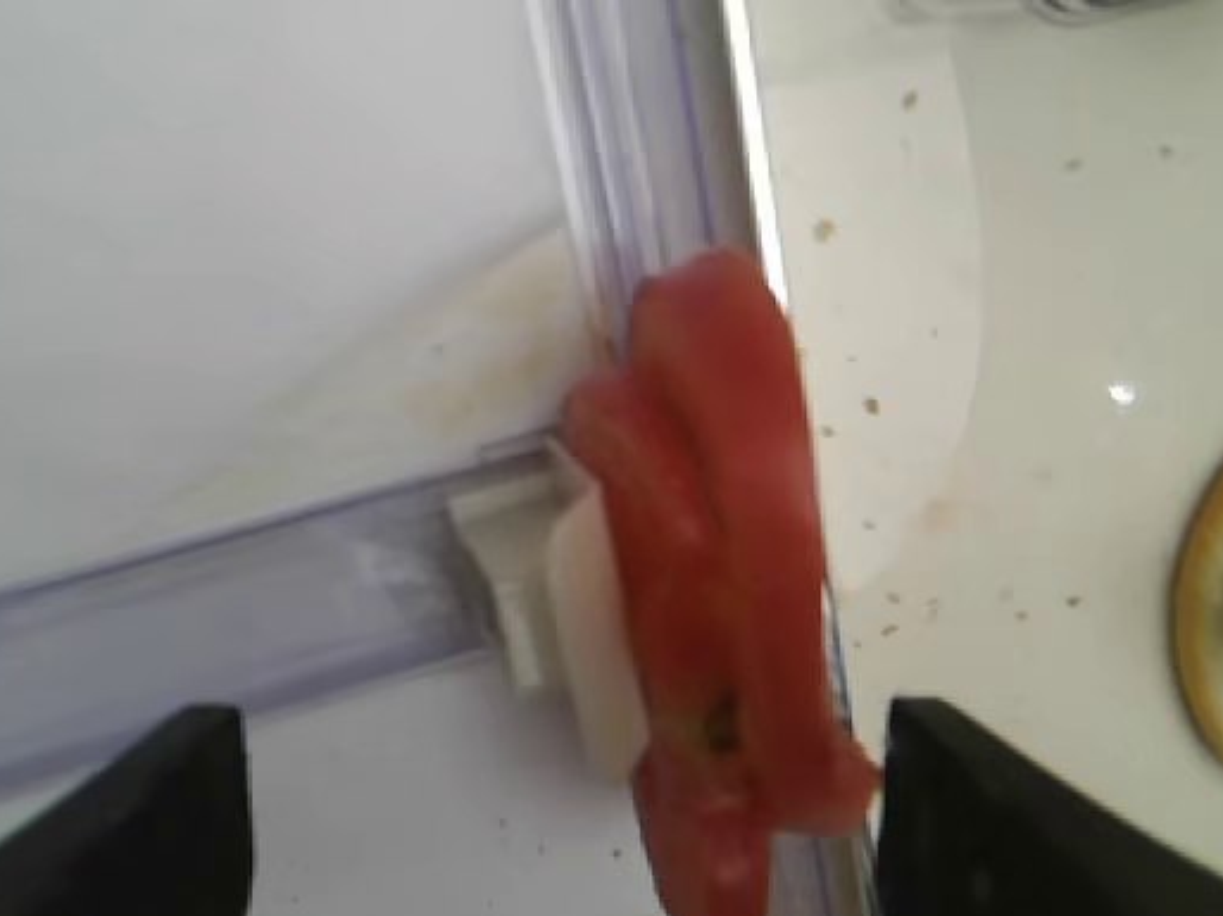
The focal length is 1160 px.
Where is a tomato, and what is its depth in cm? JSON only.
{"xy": [691, 434], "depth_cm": 14.6}
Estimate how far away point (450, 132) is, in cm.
18.5
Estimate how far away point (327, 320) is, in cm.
18.9
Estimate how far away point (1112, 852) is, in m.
0.085
